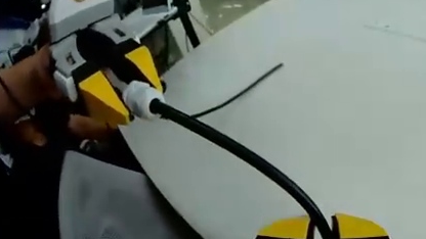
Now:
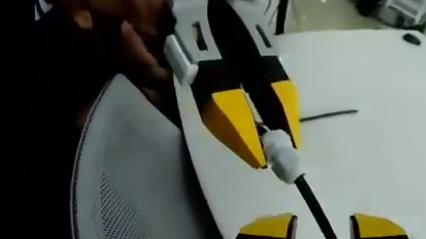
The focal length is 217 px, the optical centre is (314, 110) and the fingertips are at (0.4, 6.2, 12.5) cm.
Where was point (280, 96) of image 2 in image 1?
[133, 60]
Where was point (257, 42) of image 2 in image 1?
[113, 37]
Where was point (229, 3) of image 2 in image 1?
[91, 28]
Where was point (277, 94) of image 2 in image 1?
[130, 60]
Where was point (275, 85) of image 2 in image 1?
[129, 54]
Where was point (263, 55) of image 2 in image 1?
[118, 43]
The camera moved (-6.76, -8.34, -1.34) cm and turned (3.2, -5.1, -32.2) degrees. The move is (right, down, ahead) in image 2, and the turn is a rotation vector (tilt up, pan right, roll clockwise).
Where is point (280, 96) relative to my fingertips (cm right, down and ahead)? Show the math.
In image 1: (133, 60)
Lens distortion: too large to triangulate
Depth by eye ≈ 13.7 cm
Right of the camera = (x - centre x) * depth / focal length = (280 - 314) * 13.7 / 217 = -2.1 cm
Down from the camera = (y - centre y) * depth / focal length = (96 - 110) * 13.7 / 217 = -0.9 cm
Offset = (right, down, depth) - fingertips = (-2.1, -0.9, 13.7) - (0.4, 6.2, 12.5) = (-2.5, -7.1, 1.2) cm
Is that point where the fingertips would close? no
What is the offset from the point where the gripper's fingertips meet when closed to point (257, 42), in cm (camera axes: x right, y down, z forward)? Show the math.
In image 1: (113, 37)
Lens distortion: too large to triangulate
Depth by eye ≈ 14.3 cm
Right of the camera ≈ -4.0 cm
Down from the camera ≈ -4.8 cm
Offset = (right, down, depth) - fingertips = (-4.0, -4.8, 14.3) - (0.4, 6.2, 12.5) = (-4.4, -11.0, 1.8) cm
Is that point where the fingertips would close? no
